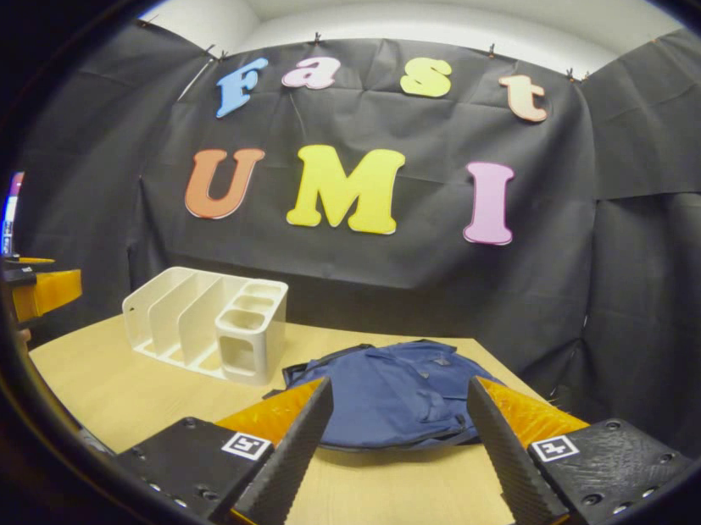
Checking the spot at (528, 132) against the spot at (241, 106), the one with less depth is the spot at (528, 132).
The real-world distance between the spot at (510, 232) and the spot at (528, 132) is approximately 47.8 cm.
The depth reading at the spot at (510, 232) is 80.6 cm.
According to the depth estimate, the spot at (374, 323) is 87.4 cm from the camera.
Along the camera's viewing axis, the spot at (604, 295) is 65.9 cm out.
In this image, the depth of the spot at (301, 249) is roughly 89.9 cm.
